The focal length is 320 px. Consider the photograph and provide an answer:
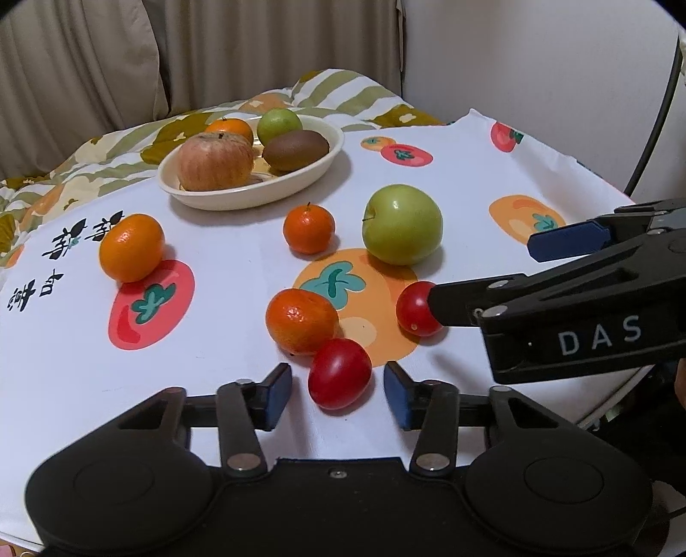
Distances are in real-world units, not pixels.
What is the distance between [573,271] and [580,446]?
48 millimetres

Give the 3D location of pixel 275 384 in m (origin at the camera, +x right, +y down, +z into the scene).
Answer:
(-0.024, 0.034, 0.120)

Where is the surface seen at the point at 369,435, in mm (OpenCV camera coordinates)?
(16, 69, 149)

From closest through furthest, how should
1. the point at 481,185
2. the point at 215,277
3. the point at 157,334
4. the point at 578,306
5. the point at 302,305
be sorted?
the point at 578,306 → the point at 302,305 → the point at 157,334 → the point at 215,277 → the point at 481,185

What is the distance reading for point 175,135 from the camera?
32.67 inches

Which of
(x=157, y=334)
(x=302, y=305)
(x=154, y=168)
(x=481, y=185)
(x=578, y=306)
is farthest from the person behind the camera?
(x=154, y=168)

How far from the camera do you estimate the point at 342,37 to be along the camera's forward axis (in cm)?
105.4

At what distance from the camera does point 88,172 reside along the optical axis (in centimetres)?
76.2

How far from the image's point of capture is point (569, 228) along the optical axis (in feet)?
0.480

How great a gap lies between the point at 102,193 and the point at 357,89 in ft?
2.842

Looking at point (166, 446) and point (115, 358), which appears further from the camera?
point (115, 358)

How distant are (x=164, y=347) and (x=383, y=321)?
0.142m

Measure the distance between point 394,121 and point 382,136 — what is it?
0.555 meters

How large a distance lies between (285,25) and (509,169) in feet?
4.016

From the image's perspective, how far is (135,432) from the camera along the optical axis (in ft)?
0.209

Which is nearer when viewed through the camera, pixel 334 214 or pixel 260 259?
pixel 260 259

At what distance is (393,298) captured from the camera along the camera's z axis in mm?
206

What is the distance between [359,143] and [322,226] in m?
0.204

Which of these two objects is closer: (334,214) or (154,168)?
(334,214)

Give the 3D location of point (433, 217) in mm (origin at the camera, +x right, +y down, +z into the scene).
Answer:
(62, -52, 196)

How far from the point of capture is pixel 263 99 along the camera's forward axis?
1008 millimetres

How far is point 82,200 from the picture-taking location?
2.191ft

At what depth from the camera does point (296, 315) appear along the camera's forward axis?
161mm
